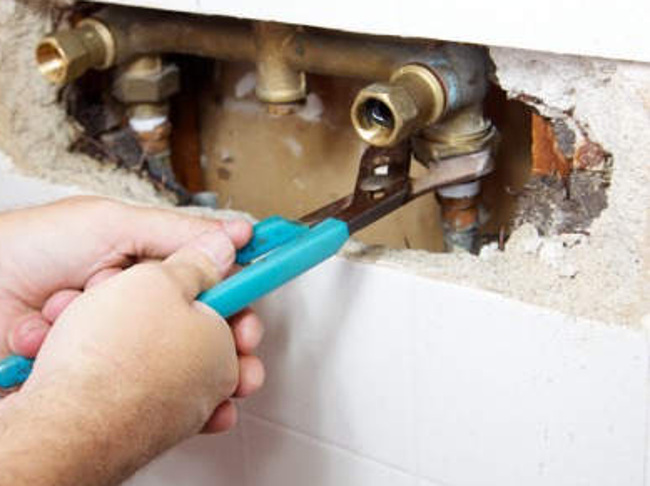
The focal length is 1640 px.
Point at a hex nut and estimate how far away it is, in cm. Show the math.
Pixel: (396, 111)
Opposite edges: (356, 129), (413, 97)
Apparent span = sqrt((413 - 356)^2 + (129 - 97)^2) = 65 px
Actual span ≈ 2.7 cm
Depth = focal length * actual span / apparent span = 1640 * 2.7 / 65 = 68.1 cm
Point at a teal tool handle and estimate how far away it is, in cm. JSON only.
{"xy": [243, 288], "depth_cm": 66.1}
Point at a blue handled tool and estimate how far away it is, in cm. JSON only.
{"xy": [313, 232], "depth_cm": 68.3}
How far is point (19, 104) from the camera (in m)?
0.89
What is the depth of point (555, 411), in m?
0.69
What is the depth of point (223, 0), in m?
0.74
